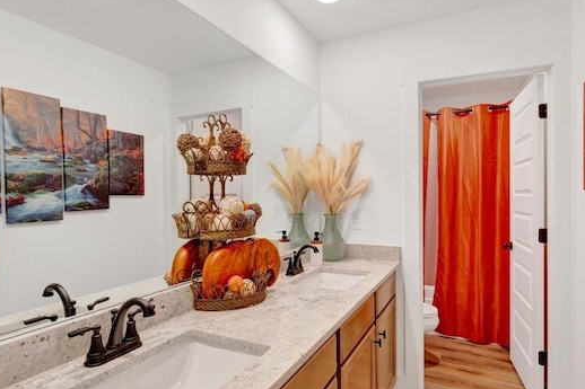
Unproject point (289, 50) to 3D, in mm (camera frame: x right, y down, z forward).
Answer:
(-10, -899, 2110)

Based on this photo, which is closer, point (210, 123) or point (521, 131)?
point (210, 123)

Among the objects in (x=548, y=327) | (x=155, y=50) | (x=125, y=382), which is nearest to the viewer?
(x=125, y=382)

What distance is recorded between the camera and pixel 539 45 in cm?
180

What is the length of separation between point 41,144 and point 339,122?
1797 mm

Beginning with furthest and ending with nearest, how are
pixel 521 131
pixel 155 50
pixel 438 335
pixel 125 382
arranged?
pixel 438 335 → pixel 521 131 → pixel 155 50 → pixel 125 382

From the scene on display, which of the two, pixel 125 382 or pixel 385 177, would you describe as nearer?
pixel 125 382

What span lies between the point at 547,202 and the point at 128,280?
2.18 meters

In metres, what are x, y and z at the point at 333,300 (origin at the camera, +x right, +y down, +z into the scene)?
(0.18, 0.45, 1.42)

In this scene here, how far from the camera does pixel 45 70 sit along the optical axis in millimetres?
939

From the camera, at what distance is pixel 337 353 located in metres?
1.24

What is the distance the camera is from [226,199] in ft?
4.86

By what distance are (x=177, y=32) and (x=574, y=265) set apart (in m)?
2.23

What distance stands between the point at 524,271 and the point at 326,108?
1752mm

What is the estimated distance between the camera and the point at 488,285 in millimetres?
2880

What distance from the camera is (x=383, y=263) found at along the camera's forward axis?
213 centimetres

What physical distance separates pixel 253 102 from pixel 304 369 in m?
1.38

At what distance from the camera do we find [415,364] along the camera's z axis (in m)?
2.11

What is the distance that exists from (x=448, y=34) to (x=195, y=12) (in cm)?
153

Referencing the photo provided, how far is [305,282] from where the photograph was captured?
1.89 metres

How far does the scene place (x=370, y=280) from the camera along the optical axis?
5.69 feet

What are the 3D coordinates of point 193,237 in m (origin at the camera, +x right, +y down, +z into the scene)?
(-0.40, 0.18, 1.40)

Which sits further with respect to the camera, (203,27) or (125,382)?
(203,27)
